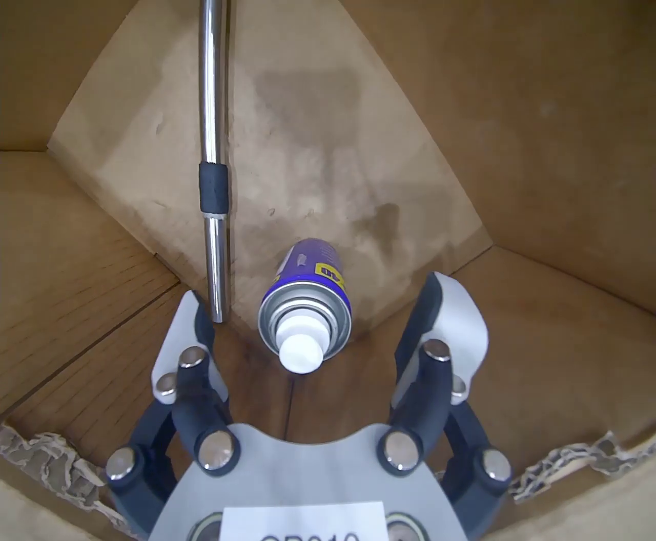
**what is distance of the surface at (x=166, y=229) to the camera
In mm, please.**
196

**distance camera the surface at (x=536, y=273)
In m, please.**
0.148

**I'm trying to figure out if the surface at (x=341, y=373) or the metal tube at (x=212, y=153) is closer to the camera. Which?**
metal tube at (x=212, y=153)

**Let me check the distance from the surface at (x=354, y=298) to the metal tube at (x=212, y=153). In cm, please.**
15.3

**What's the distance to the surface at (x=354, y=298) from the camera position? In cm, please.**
21.4

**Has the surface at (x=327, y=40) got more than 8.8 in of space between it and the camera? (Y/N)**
N

